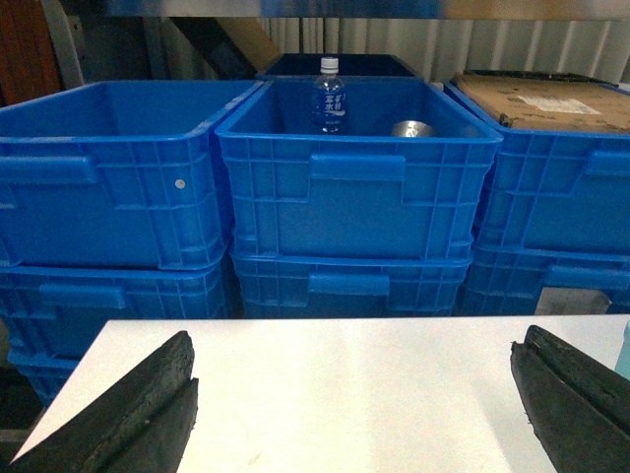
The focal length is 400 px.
farther object (pixel (506,128) | pixel (584,301)): pixel (584,301)
farther object (pixel (332,108) | pixel (411,447)): pixel (332,108)
farther object (pixel (263,333) | pixel (523,370)): pixel (263,333)
lens-to-pixel (27,194) distance (cm): 42.4
Euclidean pixel (411,447)–pixel (263,333) (cm): 20.1
d(pixel (332,108), pixel (584,301)) (cm): 50.1
